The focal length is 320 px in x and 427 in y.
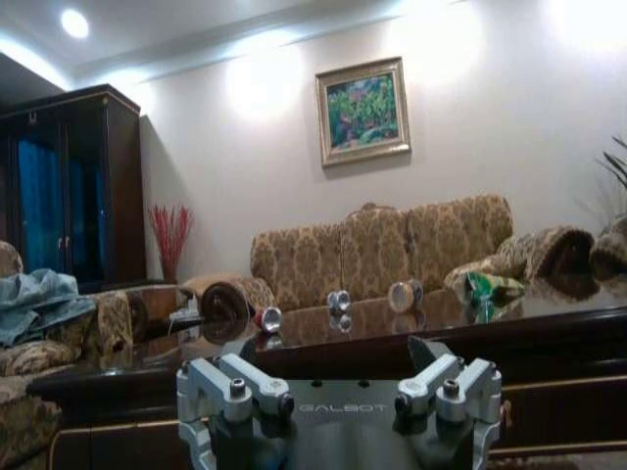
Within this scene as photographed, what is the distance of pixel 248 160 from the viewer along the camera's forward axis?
3.004 meters

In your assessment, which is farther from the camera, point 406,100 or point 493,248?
point 406,100

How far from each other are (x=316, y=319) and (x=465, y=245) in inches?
68.12

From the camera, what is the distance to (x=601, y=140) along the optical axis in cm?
258.4

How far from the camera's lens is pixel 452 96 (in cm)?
277.3

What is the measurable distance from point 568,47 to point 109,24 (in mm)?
4019

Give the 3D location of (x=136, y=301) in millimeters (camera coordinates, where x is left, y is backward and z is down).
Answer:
(967, -1696, 242)

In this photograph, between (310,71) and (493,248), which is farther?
(310,71)

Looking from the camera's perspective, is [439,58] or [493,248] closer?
[493,248]

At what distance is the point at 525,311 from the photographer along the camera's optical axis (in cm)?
65.9

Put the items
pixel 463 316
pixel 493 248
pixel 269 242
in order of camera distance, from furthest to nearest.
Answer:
1. pixel 269 242
2. pixel 493 248
3. pixel 463 316

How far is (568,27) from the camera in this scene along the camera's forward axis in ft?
8.716

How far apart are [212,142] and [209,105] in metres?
0.284

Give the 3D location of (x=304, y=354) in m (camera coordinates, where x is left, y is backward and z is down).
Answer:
(0.026, -0.659, 0.177)

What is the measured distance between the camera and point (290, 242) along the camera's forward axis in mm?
2599

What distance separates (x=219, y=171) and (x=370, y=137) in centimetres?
143.9

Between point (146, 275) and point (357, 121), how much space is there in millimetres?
2295

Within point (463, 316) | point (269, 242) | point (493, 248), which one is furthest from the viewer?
point (269, 242)

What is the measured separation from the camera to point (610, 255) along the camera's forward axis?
1.521 metres

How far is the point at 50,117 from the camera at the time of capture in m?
2.842

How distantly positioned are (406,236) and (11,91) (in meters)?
3.876

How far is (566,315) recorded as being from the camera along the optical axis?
0.594 metres

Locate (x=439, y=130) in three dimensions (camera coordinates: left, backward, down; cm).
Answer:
(-107.3, -277.5, -72.5)
